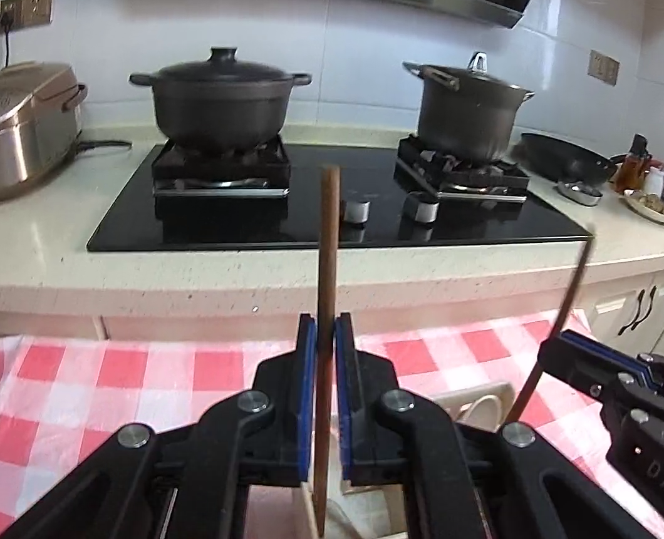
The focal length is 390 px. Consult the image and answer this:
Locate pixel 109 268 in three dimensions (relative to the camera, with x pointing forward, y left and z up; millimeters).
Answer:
(382, 248, -4)

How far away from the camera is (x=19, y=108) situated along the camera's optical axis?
1.390 ft

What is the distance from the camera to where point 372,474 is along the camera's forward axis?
0.224ft

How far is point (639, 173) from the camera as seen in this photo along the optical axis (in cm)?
84.1

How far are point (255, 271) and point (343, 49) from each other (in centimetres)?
66.7

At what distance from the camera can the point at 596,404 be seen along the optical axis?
0.391 meters

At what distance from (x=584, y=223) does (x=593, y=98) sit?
0.727 meters

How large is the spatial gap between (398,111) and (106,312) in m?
0.837

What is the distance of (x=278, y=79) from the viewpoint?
1.710 feet

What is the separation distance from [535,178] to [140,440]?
40.24 inches

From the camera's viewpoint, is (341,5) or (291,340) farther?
(341,5)

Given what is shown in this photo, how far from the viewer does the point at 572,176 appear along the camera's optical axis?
84.5 cm

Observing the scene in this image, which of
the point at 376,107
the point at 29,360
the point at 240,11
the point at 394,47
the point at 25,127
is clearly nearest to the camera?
the point at 29,360

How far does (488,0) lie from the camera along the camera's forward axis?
696 millimetres

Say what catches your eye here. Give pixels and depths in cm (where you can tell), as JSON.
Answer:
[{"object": "black hob", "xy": [340, 215]}, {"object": "brown wooden chopstick", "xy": [327, 271]}, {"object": "black pan", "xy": [565, 158], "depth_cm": 84.4}]

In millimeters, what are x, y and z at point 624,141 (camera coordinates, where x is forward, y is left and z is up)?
(1142, -1161, 468)

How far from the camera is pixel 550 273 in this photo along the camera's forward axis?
0.491 m
